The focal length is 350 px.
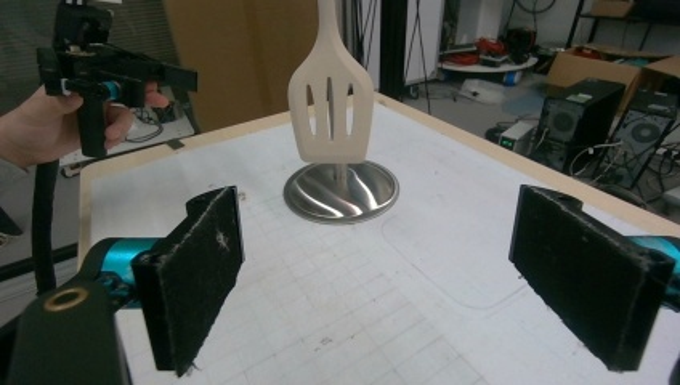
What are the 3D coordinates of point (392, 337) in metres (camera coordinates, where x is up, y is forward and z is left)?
(-0.115, 0.275, -0.041)

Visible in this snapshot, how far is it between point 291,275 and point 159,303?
0.914 ft

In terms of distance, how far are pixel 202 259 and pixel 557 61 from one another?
280.8 cm

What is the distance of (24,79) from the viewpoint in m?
2.022

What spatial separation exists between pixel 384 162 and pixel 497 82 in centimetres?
270.2

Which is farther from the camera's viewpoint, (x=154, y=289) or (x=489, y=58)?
(x=489, y=58)

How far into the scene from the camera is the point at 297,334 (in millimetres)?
281

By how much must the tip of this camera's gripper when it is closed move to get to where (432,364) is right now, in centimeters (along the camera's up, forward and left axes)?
(-12.1, 14.3, -5.9)

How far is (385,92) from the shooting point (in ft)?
5.101

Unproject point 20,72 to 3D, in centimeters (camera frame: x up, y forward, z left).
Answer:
(68.6, 199.8, 184.1)

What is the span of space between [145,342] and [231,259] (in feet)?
0.834

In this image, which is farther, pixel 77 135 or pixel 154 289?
pixel 77 135

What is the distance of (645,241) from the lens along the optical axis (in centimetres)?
7.0

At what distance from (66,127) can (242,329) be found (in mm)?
279

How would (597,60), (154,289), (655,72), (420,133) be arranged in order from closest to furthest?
(154,289) → (420,133) → (655,72) → (597,60)

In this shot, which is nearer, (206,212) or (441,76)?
(206,212)

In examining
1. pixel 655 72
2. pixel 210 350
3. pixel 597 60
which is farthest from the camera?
pixel 597 60

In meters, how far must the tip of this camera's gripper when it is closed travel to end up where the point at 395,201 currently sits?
0.316

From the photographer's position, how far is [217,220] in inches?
3.25

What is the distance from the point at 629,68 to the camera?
1992 millimetres

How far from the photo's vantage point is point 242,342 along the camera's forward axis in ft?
0.911

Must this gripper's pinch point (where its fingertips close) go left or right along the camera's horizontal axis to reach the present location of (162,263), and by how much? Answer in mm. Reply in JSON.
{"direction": "left", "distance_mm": 40}

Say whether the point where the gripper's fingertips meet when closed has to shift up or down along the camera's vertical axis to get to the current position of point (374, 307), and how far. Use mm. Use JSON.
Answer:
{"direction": "down", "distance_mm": 92}

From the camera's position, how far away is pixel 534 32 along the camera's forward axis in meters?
2.961

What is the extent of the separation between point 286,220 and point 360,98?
6.50 inches

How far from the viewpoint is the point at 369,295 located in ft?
1.014

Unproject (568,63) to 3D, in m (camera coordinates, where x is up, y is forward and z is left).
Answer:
(0.825, 2.218, -1.467)
